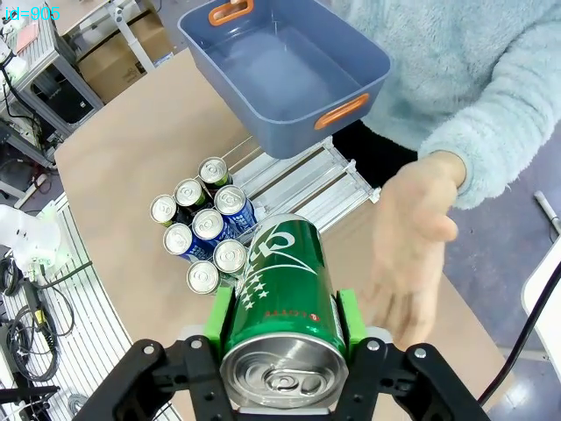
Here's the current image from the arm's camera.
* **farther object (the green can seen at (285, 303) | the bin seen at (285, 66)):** The bin
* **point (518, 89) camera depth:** 0.301 m
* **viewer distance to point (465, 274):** 1.406 m
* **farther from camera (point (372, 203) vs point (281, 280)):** Point (372, 203)
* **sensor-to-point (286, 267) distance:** 0.136 m
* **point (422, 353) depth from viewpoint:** 0.094 m
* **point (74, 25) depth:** 1.119 m
